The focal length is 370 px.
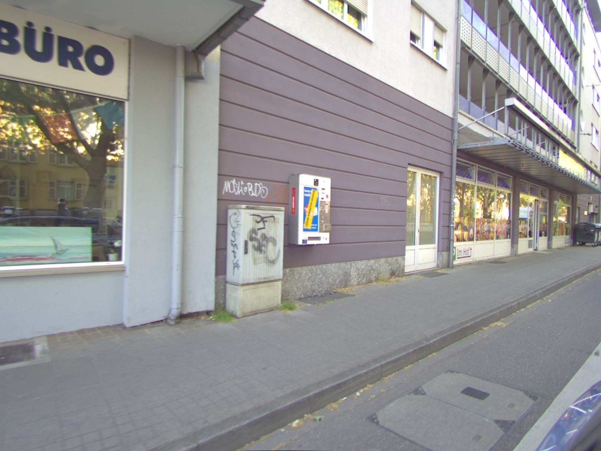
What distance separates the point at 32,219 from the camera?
7983mm

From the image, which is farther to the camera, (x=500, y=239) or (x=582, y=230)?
(x=582, y=230)

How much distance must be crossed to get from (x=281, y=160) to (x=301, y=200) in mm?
651

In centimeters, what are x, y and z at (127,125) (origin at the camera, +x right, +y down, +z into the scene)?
(-196, -110, 415)

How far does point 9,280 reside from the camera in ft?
11.5

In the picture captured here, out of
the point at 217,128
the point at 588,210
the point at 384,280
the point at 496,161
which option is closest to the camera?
the point at 217,128

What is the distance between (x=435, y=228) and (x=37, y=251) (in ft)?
28.5

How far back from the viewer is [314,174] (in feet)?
18.8

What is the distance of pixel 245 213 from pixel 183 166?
936 millimetres

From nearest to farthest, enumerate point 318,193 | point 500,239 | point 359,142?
point 318,193
point 359,142
point 500,239

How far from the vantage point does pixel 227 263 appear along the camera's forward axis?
16.0ft

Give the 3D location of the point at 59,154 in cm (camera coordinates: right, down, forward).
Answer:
(-574, -162, 861)

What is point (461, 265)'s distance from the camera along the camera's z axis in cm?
1055

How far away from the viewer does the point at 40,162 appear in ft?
27.5

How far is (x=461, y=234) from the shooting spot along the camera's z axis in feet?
36.1

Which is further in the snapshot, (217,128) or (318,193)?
(318,193)

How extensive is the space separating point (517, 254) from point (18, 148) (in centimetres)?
1619

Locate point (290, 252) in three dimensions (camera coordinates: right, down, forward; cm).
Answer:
(-16, 40, 578)

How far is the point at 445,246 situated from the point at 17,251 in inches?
361

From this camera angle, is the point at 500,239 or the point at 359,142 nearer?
the point at 359,142

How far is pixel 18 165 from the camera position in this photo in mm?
7789

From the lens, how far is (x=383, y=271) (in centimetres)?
777

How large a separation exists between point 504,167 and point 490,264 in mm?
4040
